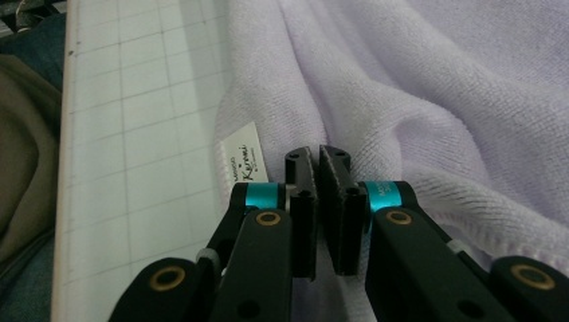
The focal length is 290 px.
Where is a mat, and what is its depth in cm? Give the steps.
Location: (134, 101)
Edges: (61, 158), (213, 163)
Apparent size = √((213 - 61)² + (163 - 158)²) = 152 px
Actual size ≈ 6.8 cm
Distance from the camera = focal length × actual size / apparent size = 290 × 6.8 / 152 = 13.0 cm
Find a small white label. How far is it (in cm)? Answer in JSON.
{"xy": [243, 163], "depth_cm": 10.0}
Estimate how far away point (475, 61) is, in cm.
12.9
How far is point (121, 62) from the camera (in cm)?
14.9
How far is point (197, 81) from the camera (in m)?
0.140
